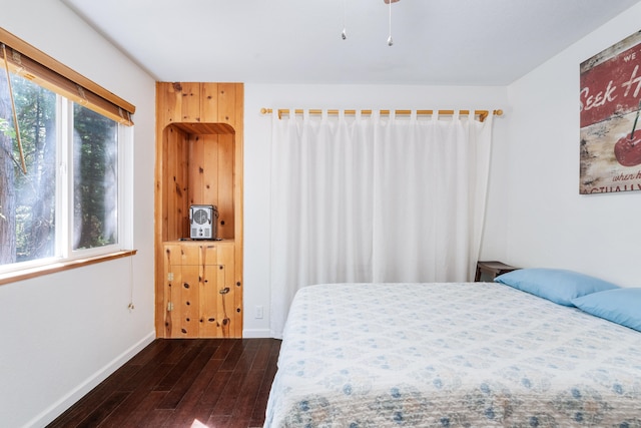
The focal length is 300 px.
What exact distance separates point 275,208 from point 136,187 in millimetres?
1241

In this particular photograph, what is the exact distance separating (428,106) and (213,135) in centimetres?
236

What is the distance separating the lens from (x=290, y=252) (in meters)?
2.94

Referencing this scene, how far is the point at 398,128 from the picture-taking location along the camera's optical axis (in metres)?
2.93

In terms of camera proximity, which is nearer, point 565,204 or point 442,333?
point 442,333

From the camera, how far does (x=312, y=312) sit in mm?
1729

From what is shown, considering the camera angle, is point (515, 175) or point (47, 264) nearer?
point (47, 264)

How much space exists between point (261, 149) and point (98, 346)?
207 cm

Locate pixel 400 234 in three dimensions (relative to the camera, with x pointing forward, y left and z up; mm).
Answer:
(2961, -788, -198)

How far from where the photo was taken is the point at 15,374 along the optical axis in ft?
5.07

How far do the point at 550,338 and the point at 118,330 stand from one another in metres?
2.88

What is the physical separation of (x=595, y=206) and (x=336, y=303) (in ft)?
6.32

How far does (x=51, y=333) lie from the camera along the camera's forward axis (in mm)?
1763

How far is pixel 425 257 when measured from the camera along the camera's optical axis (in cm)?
295

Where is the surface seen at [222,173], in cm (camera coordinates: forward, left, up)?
(341, 111, 46)

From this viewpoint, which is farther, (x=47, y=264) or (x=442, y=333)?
(x=47, y=264)

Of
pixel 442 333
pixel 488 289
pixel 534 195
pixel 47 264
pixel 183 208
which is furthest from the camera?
pixel 183 208

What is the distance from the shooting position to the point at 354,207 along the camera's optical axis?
2.94m

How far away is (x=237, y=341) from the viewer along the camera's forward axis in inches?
115

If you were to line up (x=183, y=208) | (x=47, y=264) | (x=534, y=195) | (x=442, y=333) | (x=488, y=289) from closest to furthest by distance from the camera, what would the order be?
1. (x=442, y=333)
2. (x=47, y=264)
3. (x=488, y=289)
4. (x=534, y=195)
5. (x=183, y=208)

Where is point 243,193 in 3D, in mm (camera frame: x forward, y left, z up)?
(2998, 768, 201)

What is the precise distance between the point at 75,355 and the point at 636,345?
3064 millimetres

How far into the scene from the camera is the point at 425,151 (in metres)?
2.94
